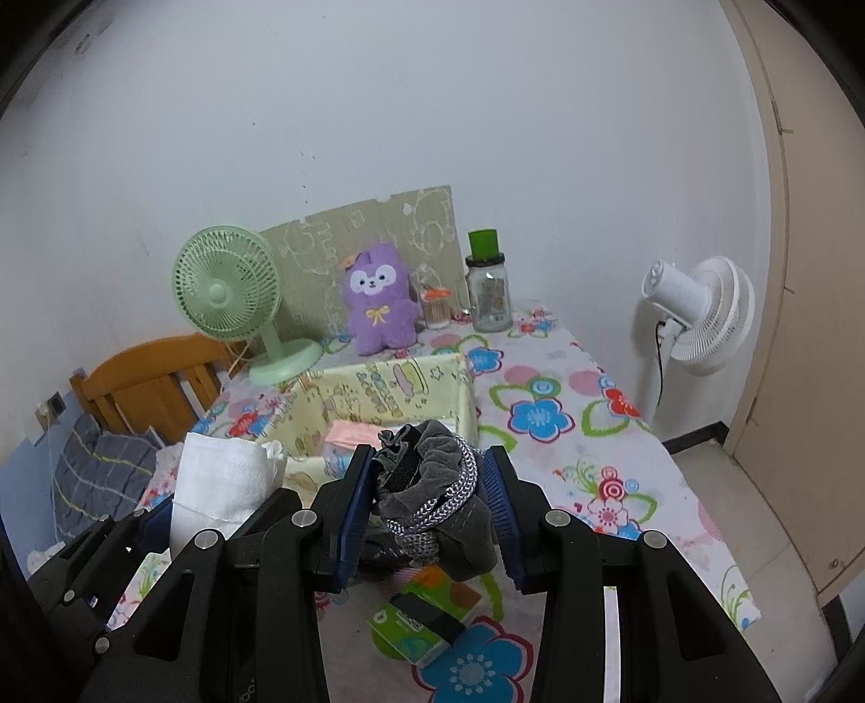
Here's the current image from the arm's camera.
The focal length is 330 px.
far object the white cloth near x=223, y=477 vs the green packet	the green packet
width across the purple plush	0.120 meters
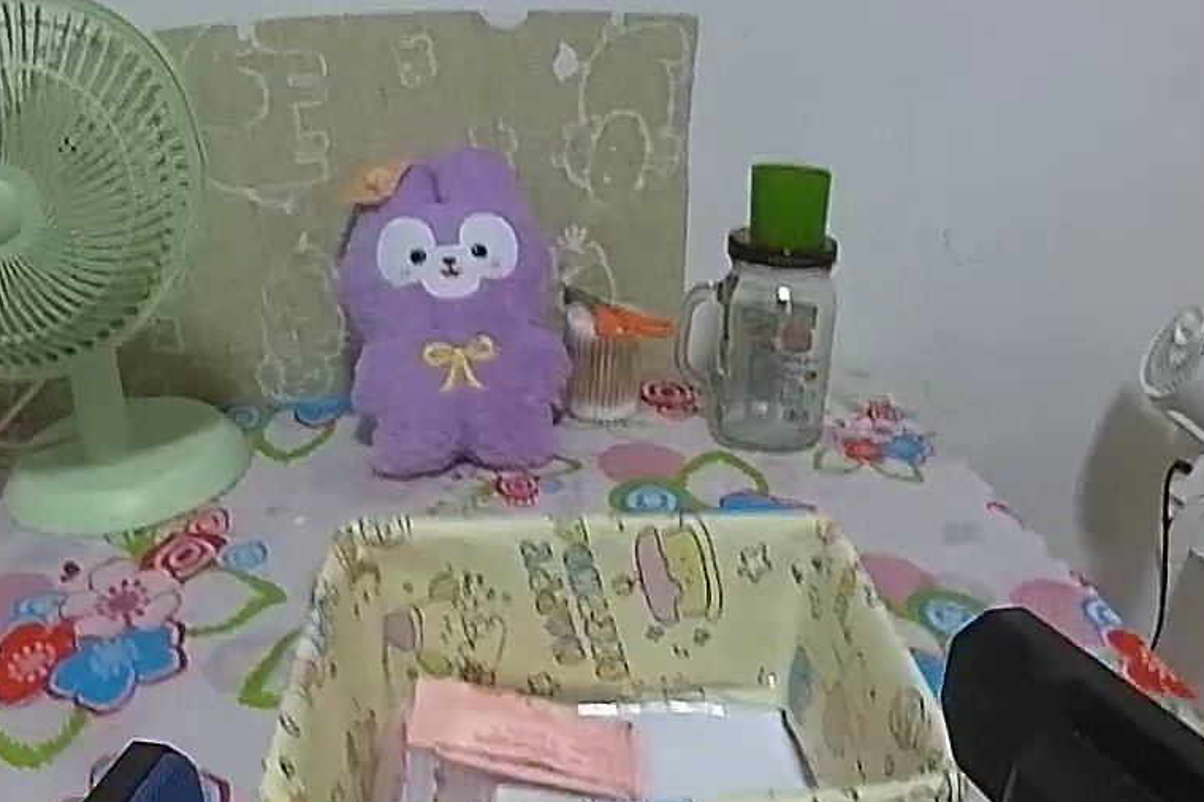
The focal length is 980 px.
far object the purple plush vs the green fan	the purple plush
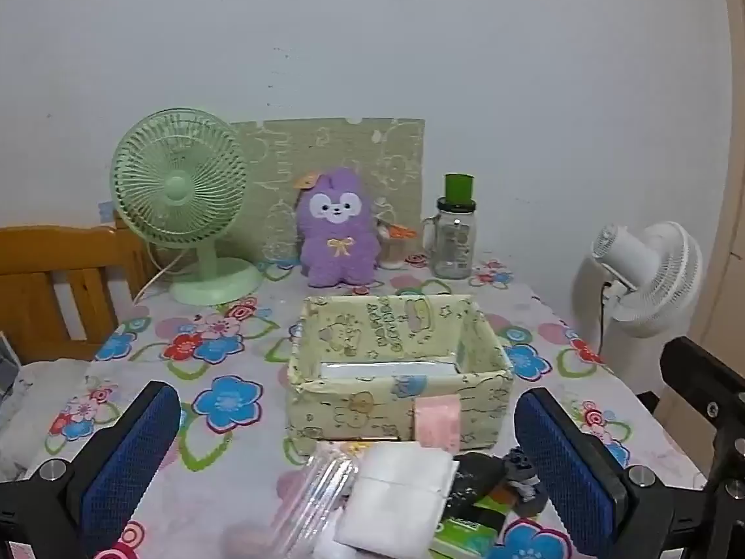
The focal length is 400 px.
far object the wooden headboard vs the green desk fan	the wooden headboard
